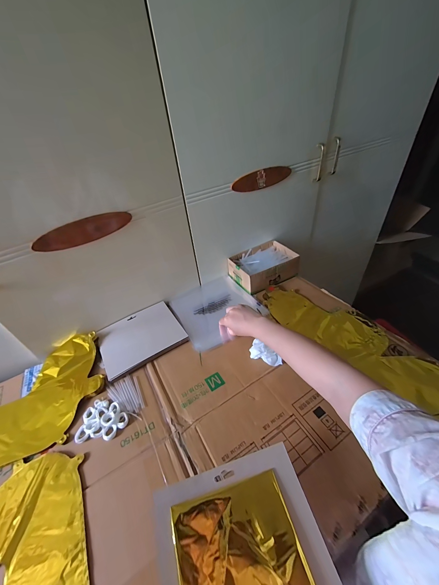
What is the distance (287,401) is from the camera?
0.464 m

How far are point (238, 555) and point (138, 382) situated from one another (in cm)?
33.5

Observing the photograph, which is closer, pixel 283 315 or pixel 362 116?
pixel 283 315

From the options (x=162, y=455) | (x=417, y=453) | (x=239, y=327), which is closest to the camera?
(x=417, y=453)

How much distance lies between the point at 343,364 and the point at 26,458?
22.17 inches

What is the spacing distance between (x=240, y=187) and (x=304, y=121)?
0.353 meters

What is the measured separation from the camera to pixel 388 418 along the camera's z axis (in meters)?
0.262

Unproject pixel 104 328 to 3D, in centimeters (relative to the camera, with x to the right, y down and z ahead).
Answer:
(-31.3, 9.7, 64.3)

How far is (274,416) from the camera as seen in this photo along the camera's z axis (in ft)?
1.468

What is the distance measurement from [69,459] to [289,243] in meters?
0.875

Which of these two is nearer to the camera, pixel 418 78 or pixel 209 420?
pixel 209 420

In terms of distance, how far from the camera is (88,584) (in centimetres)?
31.1

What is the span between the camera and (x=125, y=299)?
677 mm

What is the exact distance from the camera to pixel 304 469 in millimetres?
386

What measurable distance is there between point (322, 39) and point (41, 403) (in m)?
1.101

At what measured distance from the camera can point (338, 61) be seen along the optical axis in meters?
0.599

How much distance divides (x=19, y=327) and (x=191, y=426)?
43.2cm

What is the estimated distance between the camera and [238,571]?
273mm

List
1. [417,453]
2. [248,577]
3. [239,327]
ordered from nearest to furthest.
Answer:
[417,453], [248,577], [239,327]

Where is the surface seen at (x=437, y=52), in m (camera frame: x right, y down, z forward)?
(0.712, -0.785, 0.775)

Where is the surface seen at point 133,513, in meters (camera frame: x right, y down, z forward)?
(-0.130, 0.336, 0.360)

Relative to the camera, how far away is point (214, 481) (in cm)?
32.3

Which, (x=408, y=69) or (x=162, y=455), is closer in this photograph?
(x=162, y=455)
